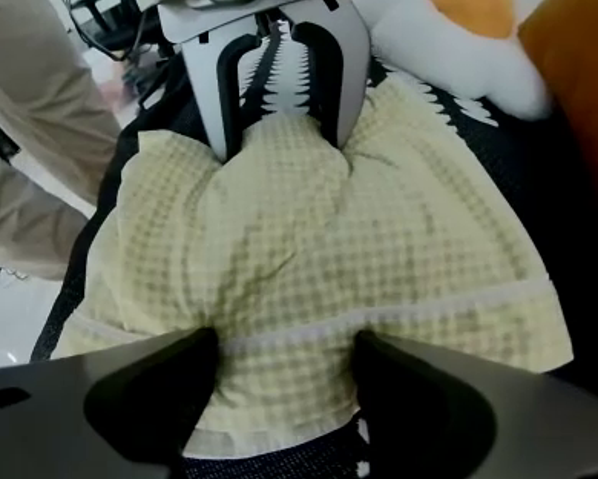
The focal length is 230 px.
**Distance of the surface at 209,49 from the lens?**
Around 4.4 in

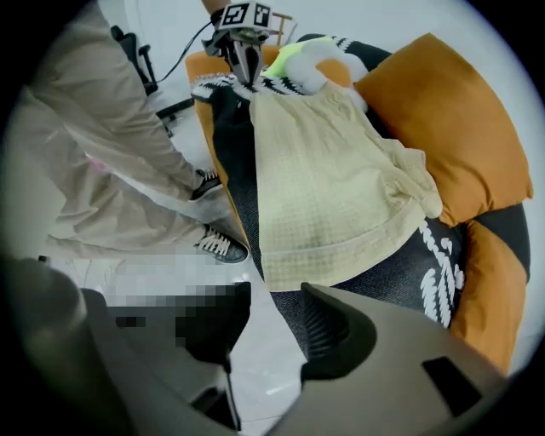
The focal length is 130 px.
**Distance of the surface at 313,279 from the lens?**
Around 5.5 in

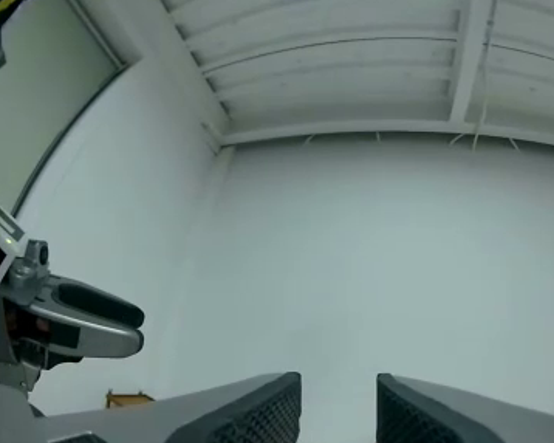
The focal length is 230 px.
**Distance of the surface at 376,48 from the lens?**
Around 53.8 in

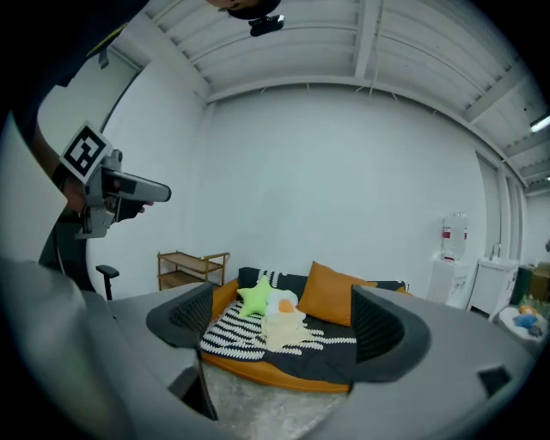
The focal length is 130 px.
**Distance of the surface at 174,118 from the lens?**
Around 43.7 in

